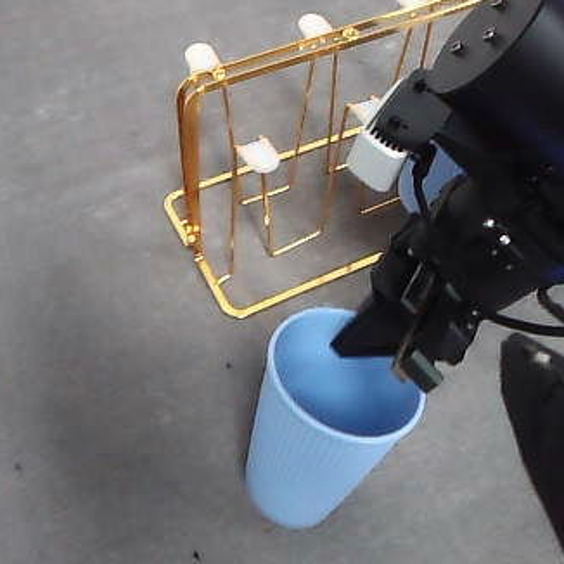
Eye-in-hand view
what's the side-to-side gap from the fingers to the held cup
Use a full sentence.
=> With respect to the gripper tips, the lateral displacement of the held cup is 3.6 cm to the right.
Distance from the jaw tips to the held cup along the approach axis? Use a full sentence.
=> Counting only the direction the gripper points, the held cup is ahead of the jaw tips by 19.0 cm.
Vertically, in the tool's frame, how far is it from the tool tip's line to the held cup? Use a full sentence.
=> In tool coordinates, the vertical delta from the gripper's pointing axis to the held cup is 15.8 cm down.
